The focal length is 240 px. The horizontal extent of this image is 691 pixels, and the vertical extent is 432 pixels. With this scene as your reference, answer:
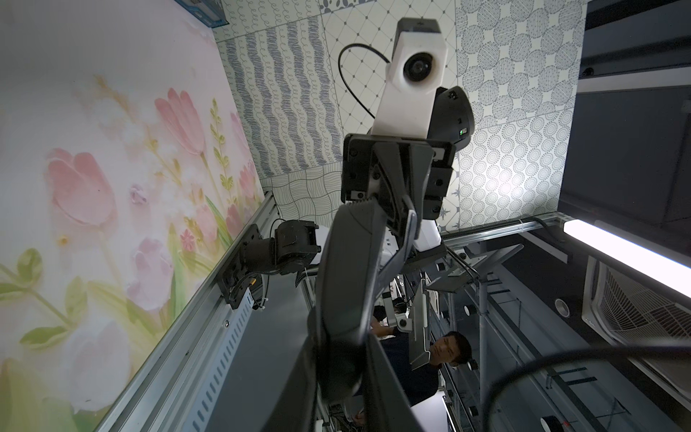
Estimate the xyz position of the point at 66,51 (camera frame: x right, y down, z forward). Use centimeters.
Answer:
(-26.4, -14.2, 23.2)

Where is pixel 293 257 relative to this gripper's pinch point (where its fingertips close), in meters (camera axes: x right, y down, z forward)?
(-0.088, 0.031, 0.348)

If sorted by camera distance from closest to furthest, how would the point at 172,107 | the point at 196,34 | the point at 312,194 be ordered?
the point at 172,107
the point at 196,34
the point at 312,194

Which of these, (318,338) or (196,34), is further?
(196,34)

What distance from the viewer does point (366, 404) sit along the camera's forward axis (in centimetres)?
6.5

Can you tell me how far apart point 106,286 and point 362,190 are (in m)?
0.256

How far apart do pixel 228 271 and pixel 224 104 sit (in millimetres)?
368

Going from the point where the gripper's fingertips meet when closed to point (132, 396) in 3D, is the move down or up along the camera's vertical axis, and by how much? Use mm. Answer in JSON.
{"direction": "down", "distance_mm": 117}

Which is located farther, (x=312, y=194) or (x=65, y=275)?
(x=312, y=194)

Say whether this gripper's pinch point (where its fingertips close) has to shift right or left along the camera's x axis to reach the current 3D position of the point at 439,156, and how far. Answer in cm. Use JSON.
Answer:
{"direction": "right", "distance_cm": 9.2}

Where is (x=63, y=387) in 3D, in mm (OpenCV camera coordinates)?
(-211, 126, 184)

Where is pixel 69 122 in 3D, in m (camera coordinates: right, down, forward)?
(-0.250, -0.076, 0.222)

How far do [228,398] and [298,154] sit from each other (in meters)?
0.580

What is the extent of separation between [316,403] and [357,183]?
7.23 inches

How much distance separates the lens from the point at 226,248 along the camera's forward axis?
17.76 inches

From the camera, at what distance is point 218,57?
0.580 meters

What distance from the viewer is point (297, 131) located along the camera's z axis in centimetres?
73.0

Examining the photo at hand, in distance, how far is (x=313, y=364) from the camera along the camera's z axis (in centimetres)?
7.8

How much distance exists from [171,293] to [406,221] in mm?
308

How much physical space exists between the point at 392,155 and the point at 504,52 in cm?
72.9

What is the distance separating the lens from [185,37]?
1.467 ft

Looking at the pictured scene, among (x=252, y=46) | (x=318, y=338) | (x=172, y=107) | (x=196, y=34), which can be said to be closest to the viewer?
(x=318, y=338)

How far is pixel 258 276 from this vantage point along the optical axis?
53.7 cm

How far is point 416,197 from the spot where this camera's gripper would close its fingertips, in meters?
0.110

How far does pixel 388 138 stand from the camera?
0.719 ft

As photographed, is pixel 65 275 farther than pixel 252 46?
No

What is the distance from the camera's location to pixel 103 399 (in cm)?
20.8
